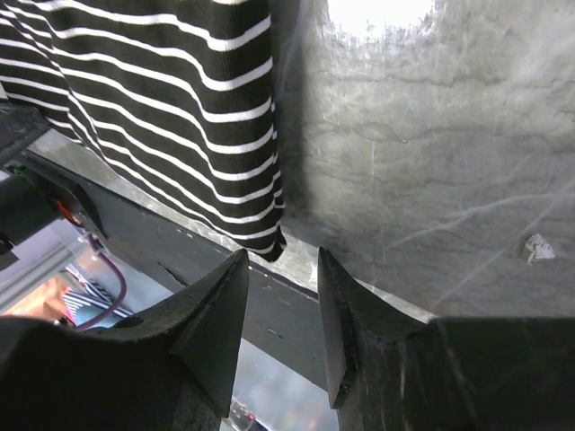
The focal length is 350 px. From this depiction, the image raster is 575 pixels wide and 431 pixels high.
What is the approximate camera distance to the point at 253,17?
7.9 cm

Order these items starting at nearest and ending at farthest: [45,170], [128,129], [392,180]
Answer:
[392,180] < [128,129] < [45,170]

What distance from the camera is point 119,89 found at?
0.422 feet

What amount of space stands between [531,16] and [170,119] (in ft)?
0.343

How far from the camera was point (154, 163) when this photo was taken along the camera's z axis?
0.143 metres

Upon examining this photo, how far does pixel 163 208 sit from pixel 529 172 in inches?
8.20

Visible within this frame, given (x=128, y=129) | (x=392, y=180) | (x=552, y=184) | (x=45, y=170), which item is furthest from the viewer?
(x=45, y=170)

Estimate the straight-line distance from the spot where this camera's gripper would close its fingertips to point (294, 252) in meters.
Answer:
0.016

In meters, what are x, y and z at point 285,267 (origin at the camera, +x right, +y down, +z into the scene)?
(-0.005, 0.027, 0.180)

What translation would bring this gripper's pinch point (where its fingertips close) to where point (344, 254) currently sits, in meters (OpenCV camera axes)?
(0.025, -0.002, -0.008)

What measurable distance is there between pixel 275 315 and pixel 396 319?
15.9 centimetres

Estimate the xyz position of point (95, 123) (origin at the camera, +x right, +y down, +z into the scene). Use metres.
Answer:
(-0.088, -0.040, 0.154)

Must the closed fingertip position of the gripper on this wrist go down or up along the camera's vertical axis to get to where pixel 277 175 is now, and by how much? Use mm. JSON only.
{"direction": "up", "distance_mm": 32}

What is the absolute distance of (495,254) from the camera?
9.7 centimetres

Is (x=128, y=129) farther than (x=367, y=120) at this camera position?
Yes

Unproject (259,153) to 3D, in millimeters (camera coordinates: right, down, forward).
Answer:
(-10, -17, 102)

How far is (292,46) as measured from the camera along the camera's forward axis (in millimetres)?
94

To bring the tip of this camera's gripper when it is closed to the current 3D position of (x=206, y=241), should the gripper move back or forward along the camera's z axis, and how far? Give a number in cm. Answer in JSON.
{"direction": "forward", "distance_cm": 7.4}

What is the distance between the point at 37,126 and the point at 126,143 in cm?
9.2

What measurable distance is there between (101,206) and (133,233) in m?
0.045

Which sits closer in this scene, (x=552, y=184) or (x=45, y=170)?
(x=552, y=184)

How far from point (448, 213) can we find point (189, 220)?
161mm

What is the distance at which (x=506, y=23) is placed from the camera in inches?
2.49

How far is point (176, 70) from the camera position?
10.4 centimetres

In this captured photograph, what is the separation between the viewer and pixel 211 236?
0.213m

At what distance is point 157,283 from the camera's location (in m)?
0.363

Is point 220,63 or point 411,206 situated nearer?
point 220,63
